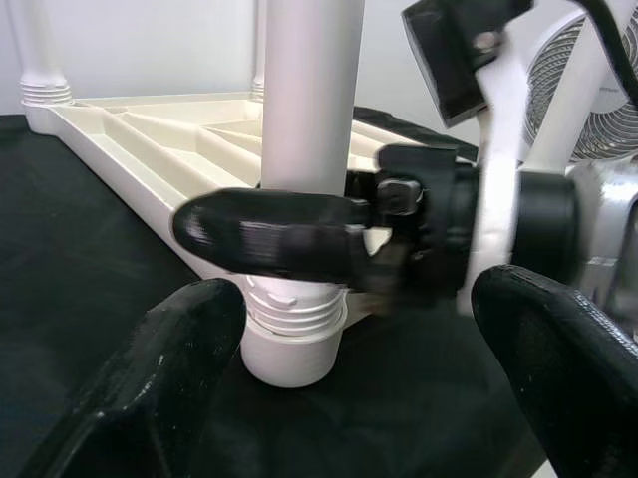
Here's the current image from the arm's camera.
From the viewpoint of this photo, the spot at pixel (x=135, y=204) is 29.4 cm away.
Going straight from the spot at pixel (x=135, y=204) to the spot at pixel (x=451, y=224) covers 24.6 cm.
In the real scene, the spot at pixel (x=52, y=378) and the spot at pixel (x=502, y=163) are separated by 18.9 cm, point to point.
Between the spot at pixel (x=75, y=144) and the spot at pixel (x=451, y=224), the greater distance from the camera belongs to the spot at pixel (x=75, y=144).
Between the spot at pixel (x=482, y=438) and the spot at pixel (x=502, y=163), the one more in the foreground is the spot at pixel (x=502, y=163).
